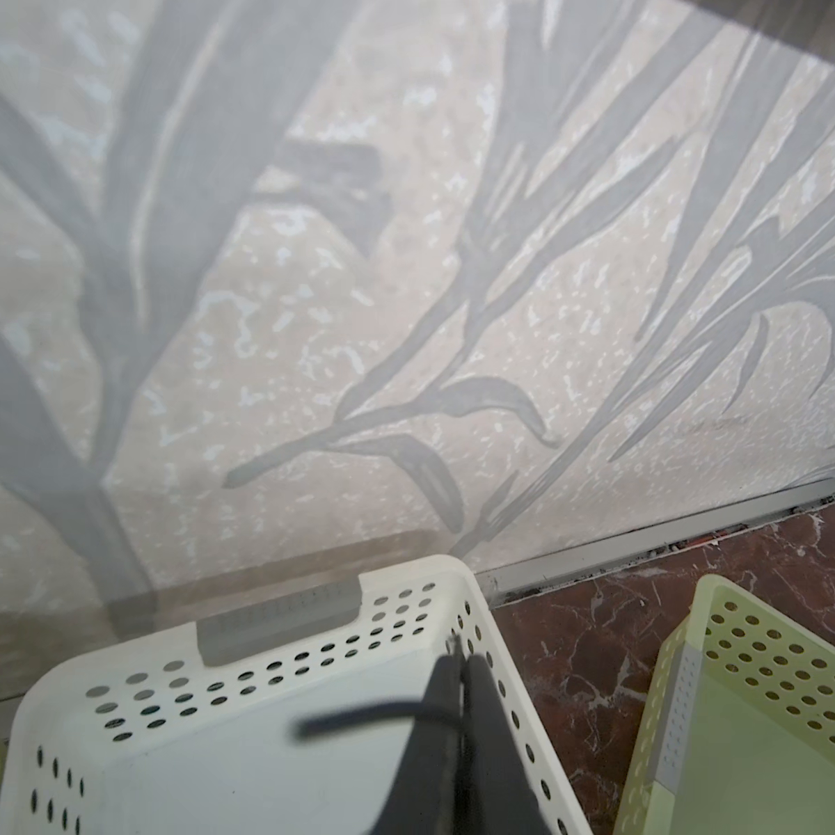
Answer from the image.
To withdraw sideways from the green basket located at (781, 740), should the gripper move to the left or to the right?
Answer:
left
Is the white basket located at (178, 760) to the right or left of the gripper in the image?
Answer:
left
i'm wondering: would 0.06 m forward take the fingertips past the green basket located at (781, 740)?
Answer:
no
